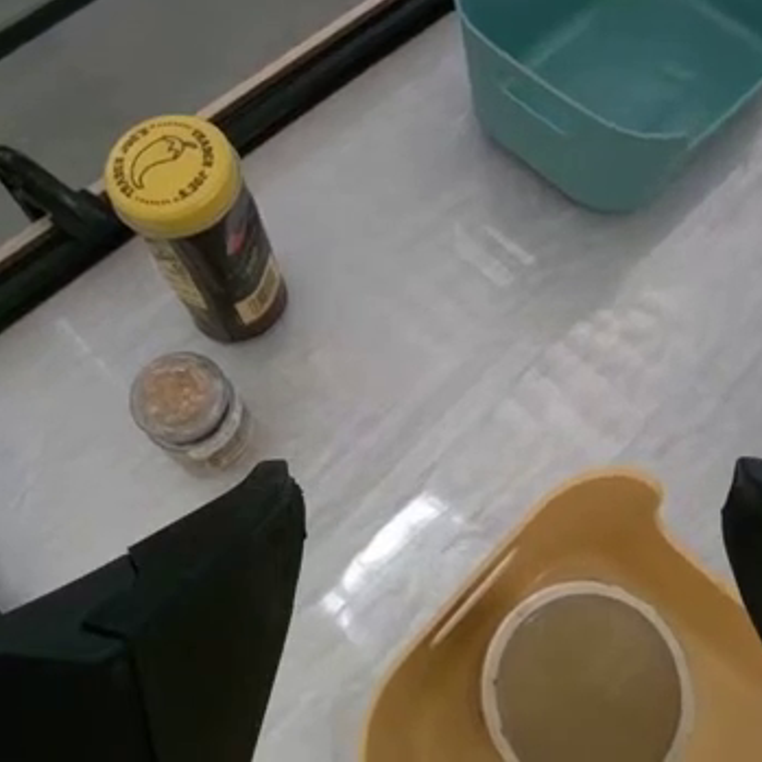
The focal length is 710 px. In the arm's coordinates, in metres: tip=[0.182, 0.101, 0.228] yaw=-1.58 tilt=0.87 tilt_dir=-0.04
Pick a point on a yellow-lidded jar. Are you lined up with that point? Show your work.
Yellow-lidded jar: at (175, 186)
Going straight down, the gripper lands at: (453, 673)
Error right in the picture ≈ -0.108 m
Error up in the picture ≈ 0.155 m
Picture right, in the arm's axes = (cos(yaw), sin(yaw)) = (cos(-1.58), sin(-1.58)) = (-0.009, -1.000)
Picture up, in the arm's axes = (-sin(yaw), cos(yaw)) = (1.000, -0.009)
Move = error right × picture right + error up × picture up = -0.108 × (-0.009, -1.000) + 0.155 × (1.000, -0.009) = (0.156, 0.107) m
Target = tip + move = (0.182, 0.101) + (0.156, 0.107) = (0.338, 0.208) m
Distance to move = √(0.156² + 0.107²) = 0.189 m
Lined up (within 0.02 m)? 0.189 ≥ 0.02, so no
